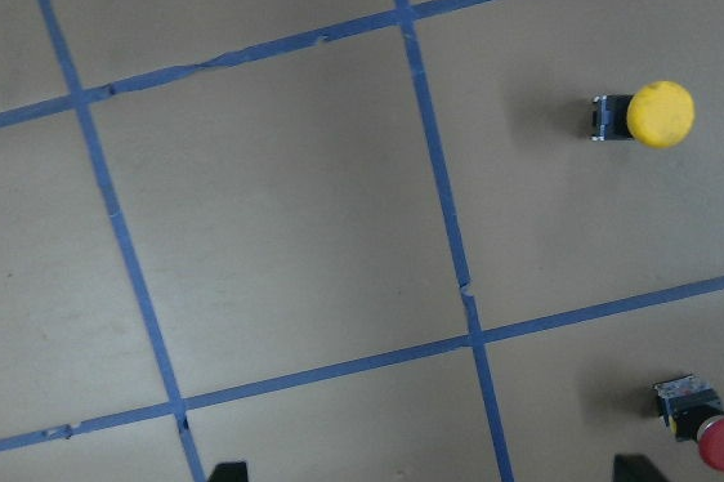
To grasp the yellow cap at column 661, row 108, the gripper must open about 3.7 cm.
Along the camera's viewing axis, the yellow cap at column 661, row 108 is 34.7 cm out.
